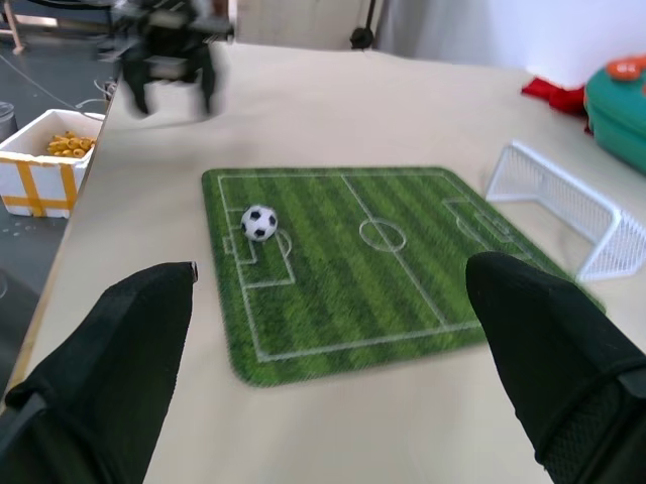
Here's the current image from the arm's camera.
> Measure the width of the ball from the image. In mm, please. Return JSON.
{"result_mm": 24}
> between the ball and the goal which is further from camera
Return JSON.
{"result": "goal"}
